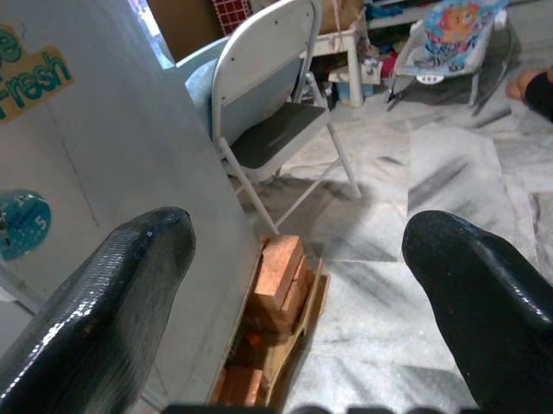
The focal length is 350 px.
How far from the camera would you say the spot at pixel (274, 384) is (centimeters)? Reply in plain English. It's 82.5 cm away.
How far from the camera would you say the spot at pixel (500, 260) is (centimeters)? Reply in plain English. It's 7.0 cm away.
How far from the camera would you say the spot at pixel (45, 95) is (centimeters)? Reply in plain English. It's 40.5 cm away.
